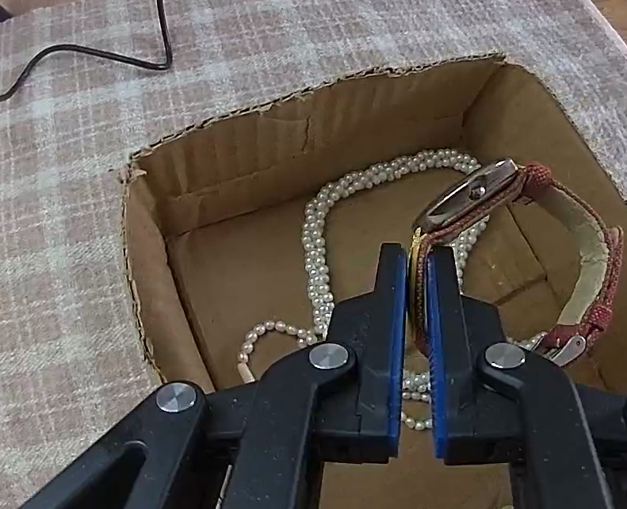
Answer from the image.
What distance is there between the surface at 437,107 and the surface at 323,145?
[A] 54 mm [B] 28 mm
A

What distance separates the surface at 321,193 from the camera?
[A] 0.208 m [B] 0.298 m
A

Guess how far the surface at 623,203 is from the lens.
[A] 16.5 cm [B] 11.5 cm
A

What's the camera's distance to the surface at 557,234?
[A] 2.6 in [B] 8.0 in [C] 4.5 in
B

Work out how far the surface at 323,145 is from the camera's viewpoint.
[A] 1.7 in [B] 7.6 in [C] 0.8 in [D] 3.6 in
B

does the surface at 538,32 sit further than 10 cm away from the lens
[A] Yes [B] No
A

